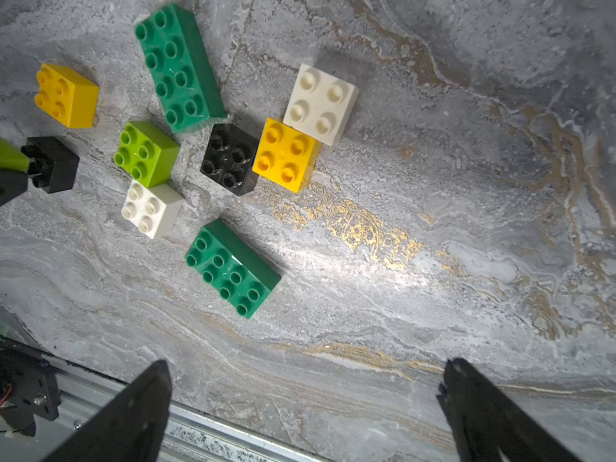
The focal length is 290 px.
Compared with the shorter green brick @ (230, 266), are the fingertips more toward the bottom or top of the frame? bottom
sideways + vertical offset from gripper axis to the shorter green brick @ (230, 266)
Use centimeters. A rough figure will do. left 6 centimeters and down 4 centimeters
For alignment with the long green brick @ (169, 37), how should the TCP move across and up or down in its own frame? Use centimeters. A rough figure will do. left 9 centimeters and up 10 centimeters
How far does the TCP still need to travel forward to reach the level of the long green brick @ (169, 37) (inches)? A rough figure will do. roughly 5 inches
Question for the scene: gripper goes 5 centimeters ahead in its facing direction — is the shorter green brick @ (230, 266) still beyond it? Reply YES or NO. YES
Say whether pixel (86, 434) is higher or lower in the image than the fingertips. lower
